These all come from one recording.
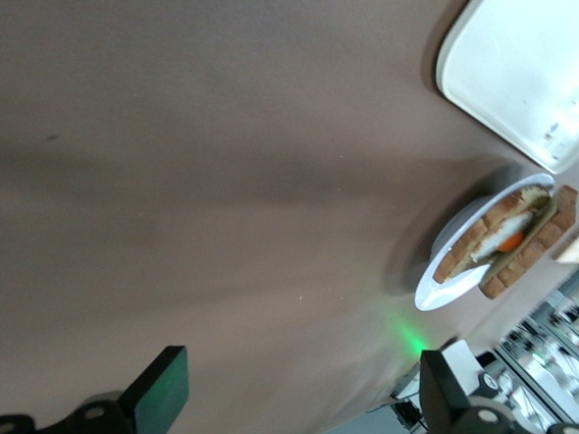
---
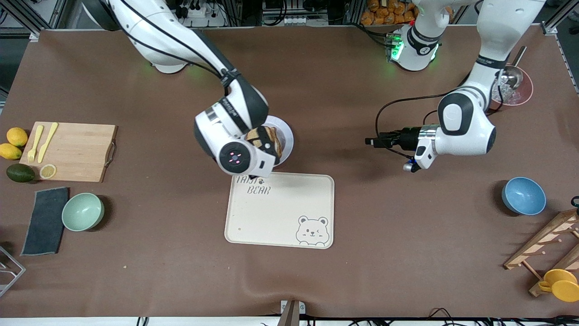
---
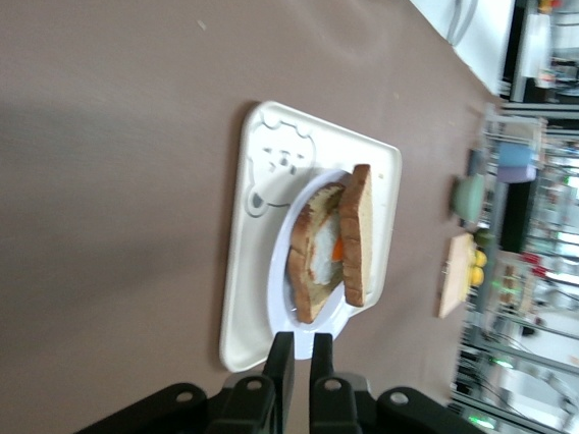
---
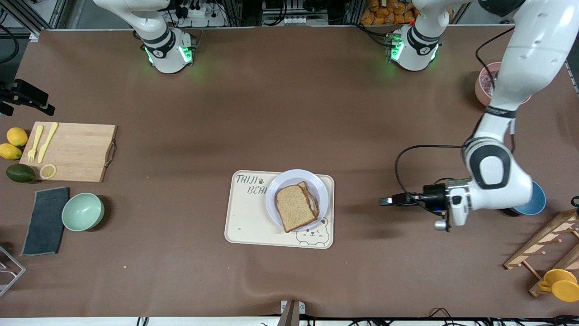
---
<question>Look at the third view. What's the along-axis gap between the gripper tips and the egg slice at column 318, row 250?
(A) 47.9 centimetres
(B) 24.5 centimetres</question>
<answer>B</answer>
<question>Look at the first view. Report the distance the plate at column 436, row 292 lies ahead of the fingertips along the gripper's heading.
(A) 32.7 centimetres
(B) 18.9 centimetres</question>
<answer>A</answer>
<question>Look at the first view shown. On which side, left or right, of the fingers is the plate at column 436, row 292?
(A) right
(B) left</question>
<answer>A</answer>
